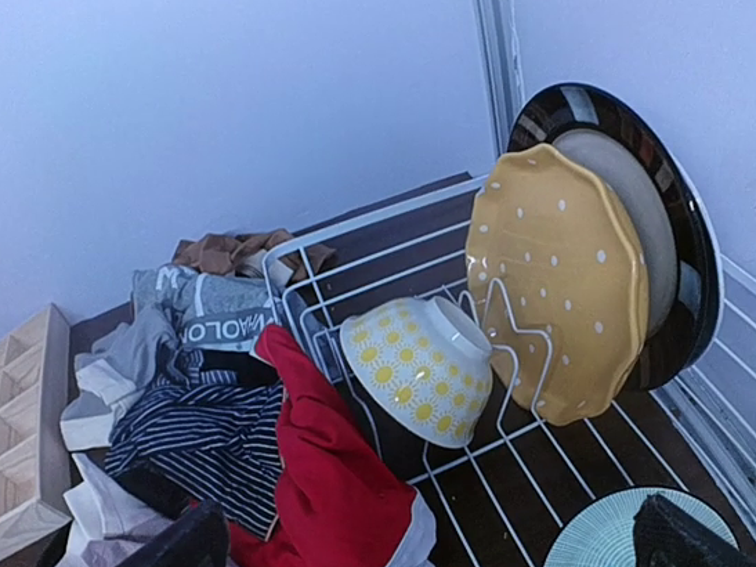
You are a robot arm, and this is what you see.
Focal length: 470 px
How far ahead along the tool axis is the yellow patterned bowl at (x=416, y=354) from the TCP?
Around 17.1 centimetres to go.
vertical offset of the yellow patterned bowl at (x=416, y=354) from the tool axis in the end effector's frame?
Go 5.9 centimetres down.
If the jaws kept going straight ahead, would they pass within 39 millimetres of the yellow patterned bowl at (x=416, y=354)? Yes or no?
no
